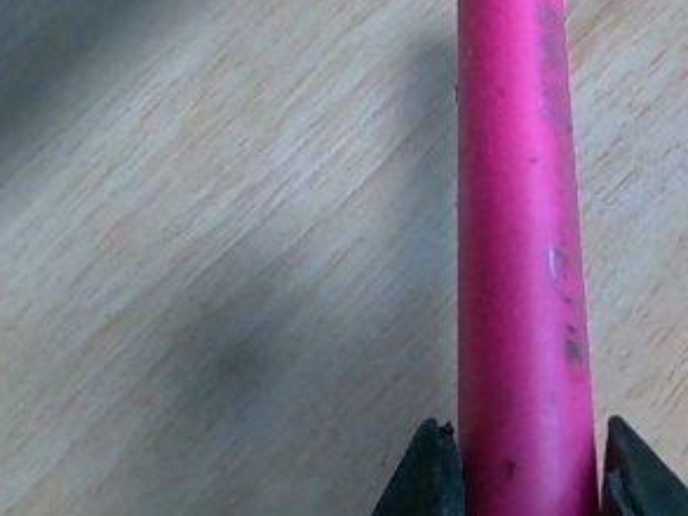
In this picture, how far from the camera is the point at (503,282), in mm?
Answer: 106 millimeters
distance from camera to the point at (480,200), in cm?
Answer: 11.4 centimeters
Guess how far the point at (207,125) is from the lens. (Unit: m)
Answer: 0.194 meters
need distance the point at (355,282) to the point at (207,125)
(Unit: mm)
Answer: 47 millimeters
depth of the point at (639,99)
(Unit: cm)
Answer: 18.2 centimeters
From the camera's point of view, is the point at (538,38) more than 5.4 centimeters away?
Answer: yes
